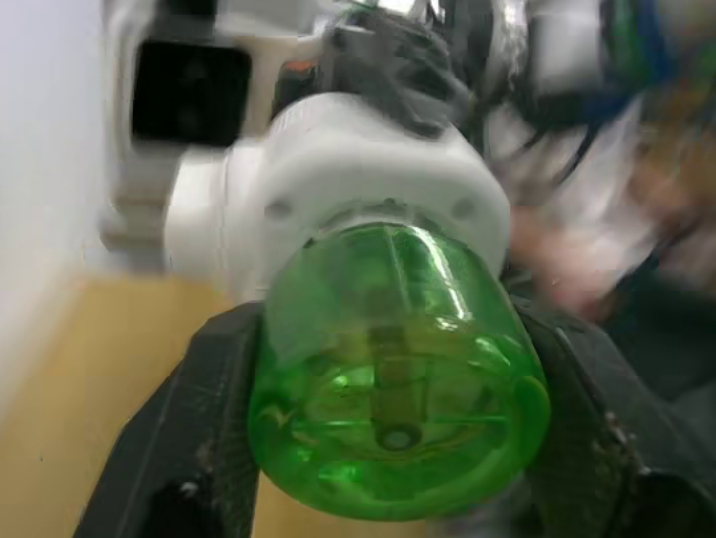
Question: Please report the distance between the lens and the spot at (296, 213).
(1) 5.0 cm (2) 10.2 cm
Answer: 2

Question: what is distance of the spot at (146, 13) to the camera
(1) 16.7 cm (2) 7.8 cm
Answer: 1

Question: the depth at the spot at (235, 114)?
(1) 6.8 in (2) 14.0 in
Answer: 1

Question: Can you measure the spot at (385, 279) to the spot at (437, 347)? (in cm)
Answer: 1.4 cm

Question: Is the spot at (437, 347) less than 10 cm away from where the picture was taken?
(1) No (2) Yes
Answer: 2

